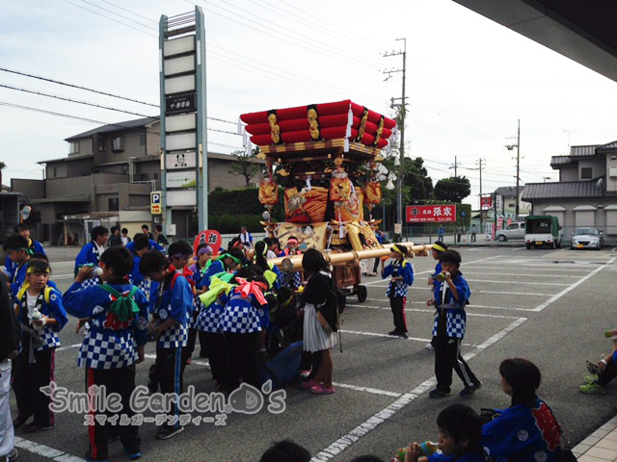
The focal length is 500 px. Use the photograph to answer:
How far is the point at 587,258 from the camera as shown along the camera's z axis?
24.9 m

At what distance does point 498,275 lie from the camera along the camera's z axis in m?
17.5

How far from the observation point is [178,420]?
461cm

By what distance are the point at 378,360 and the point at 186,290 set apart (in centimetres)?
346

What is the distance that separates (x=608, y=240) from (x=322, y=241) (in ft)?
109

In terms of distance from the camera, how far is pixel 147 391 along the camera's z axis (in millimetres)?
5488

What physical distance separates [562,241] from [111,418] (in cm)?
3875

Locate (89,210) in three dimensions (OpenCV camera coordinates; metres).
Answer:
(-16.15, -1.53, 36.97)

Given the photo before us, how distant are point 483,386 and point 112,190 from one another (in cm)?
3419

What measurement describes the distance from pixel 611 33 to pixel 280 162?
8182mm

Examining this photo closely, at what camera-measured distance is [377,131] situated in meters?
11.7

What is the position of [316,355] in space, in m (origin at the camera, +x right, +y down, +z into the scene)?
(0.09, 1.41, 5.68)

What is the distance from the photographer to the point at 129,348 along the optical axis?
4008mm

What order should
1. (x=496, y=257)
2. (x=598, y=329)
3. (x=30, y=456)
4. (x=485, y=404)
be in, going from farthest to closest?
1. (x=496, y=257)
2. (x=598, y=329)
3. (x=485, y=404)
4. (x=30, y=456)

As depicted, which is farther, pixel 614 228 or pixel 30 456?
pixel 614 228

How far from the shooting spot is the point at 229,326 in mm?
5246

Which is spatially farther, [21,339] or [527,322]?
[527,322]

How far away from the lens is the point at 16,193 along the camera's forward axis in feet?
67.3

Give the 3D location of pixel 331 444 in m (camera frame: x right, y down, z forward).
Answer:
(0.19, 1.81, 4.27)

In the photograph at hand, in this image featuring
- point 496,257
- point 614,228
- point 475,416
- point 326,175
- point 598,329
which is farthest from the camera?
point 614,228

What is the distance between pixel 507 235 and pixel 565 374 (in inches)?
1484

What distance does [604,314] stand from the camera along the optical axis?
10234mm

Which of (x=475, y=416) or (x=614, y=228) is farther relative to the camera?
(x=614, y=228)
